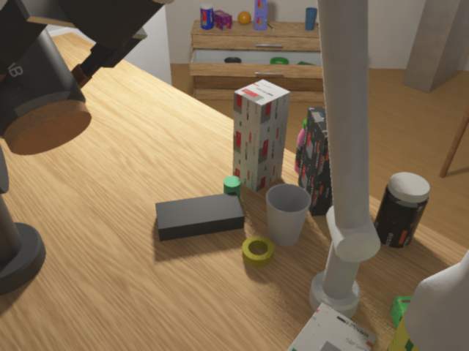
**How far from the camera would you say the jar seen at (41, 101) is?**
roughly 34.0 cm

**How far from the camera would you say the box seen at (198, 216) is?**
roughly 69.2 cm

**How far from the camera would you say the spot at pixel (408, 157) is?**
roughly 209.2 cm

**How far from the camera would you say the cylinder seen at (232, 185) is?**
roughly 74.0 cm

